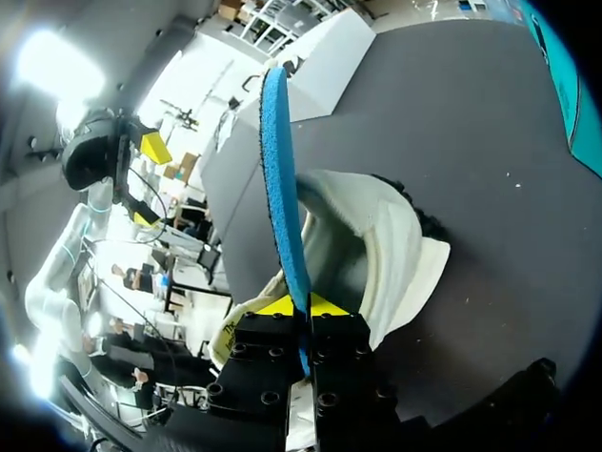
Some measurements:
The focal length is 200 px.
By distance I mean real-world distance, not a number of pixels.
* **the point at (411, 358) distance from the point at (219, 90):** 4.91 m
* **farther from camera (the point at (199, 155) vs the point at (411, 358)):** the point at (199, 155)
* **nearest to cam (the point at (230, 181)|the point at (204, 307)):** the point at (230, 181)
